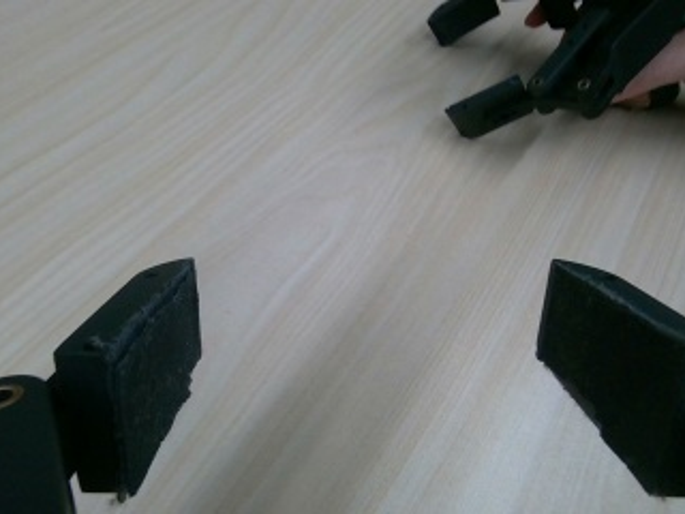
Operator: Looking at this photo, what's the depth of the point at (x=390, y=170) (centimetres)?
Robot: 25
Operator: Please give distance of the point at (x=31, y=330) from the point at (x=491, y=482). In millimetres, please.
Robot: 190
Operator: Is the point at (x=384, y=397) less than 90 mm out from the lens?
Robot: No.
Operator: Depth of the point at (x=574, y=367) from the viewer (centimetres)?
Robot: 9
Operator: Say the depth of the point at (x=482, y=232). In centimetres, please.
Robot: 24
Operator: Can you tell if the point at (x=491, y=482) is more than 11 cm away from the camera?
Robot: Yes.
